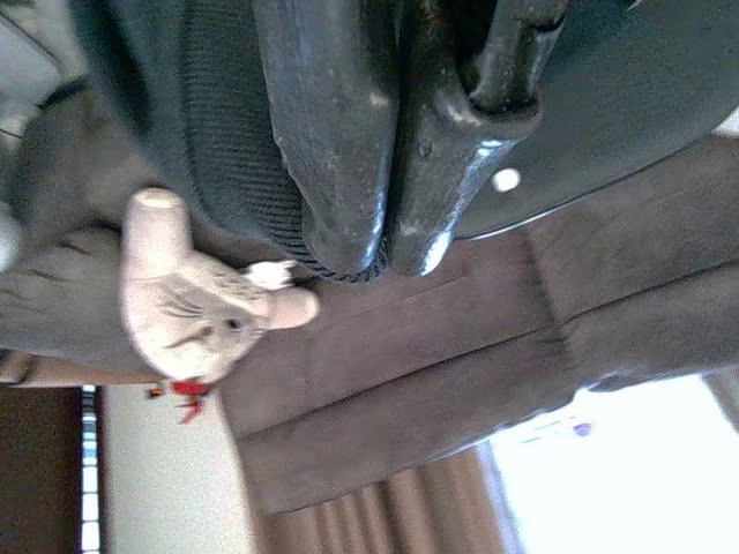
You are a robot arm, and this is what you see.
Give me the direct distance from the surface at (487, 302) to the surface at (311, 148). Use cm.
100.4 centimetres.
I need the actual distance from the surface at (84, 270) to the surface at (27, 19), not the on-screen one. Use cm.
50.8 centimetres.
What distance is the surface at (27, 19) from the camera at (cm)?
85.4 centimetres.
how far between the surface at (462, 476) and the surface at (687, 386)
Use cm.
59.2 centimetres.
